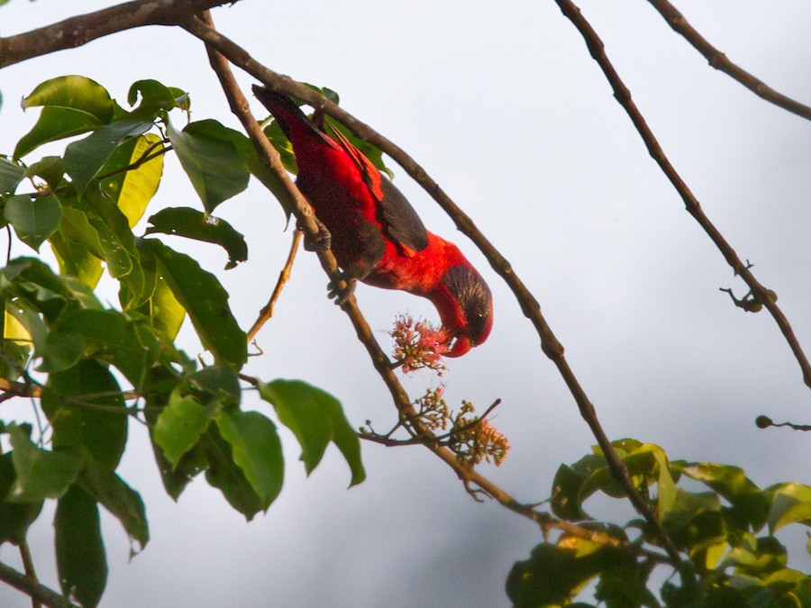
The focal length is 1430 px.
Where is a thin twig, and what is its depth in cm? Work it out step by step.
Position in the image: (475, 236)
Edge pixels: (194, 20), (678, 560)
Size in the image = sqrt((678 - 194)**2 + (560 - 20)**2) = 725 px
Actual size ~ 45.8 cm
Distance from the camera = focal length * actual size / size in the image = 1430 * 45.8 / 725 = 90.3 cm
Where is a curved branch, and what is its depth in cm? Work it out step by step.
Position in the image: (361, 322)
Edge pixels: (188, 22), (651, 555)
Size in the image = sqrt((651 - 188)**2 + (555 - 22)**2) = 706 px
Actual size ~ 48.2 cm
Distance from the camera = focal length * actual size / size in the image = 1430 * 48.2 / 706 = 97.6 cm
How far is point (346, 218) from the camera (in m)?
1.282
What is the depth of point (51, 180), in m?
0.837
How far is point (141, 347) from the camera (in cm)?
69.1
